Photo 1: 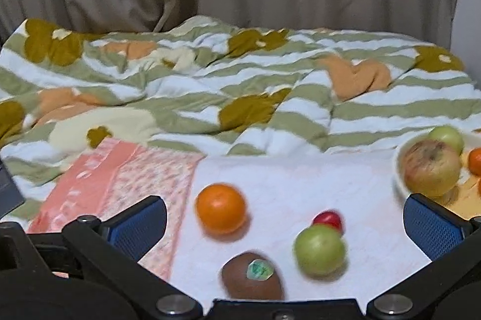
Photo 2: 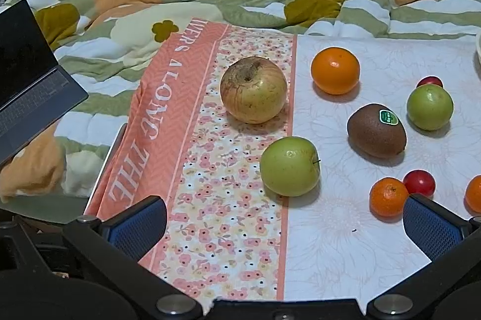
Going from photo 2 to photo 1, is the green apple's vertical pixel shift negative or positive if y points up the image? Negative.
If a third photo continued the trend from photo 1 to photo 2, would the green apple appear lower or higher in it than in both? Higher.
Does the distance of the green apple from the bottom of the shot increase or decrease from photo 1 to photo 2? Increase.
